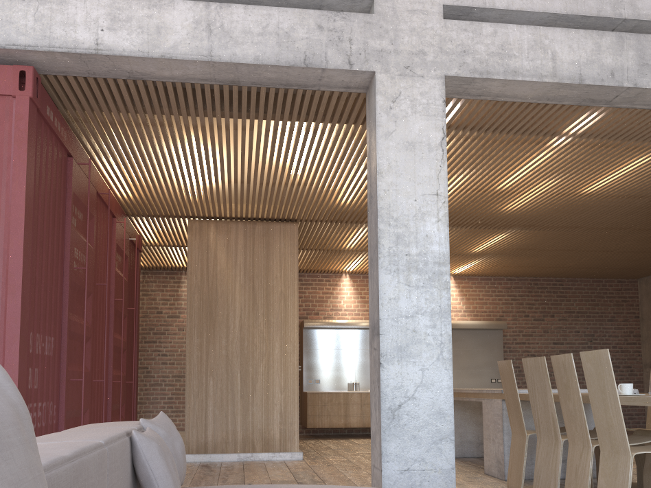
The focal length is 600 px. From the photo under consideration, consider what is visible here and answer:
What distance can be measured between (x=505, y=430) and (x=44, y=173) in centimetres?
480

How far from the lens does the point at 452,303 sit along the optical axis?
12.6 meters

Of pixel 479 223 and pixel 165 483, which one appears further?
pixel 479 223

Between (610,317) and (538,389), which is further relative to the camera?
(610,317)

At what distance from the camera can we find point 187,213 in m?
8.11

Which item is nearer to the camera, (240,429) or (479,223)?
(240,429)

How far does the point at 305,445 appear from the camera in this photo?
376 inches

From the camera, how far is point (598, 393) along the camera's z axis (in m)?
3.91

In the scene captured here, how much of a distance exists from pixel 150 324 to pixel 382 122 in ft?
27.5

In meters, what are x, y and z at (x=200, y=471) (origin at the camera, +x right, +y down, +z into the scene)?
(-1.42, 2.56, 6.51)

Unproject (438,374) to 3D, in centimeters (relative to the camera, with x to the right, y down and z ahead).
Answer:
(80, 92, 417)

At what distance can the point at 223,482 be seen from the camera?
19.0ft

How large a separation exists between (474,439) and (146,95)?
229 inches

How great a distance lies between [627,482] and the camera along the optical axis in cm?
359

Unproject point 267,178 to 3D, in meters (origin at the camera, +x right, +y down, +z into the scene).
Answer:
(-0.64, -0.71, 6.83)

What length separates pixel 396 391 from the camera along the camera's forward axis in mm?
4103

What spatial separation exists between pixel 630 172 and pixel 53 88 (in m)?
5.80

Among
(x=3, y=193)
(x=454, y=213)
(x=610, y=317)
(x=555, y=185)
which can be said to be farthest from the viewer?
(x=610, y=317)

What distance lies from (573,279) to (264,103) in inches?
396

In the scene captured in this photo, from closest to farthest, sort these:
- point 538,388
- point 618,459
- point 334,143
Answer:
point 618,459 < point 538,388 < point 334,143

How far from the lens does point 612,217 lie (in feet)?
27.9

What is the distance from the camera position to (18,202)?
4142 mm

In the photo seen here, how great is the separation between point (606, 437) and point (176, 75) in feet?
13.0
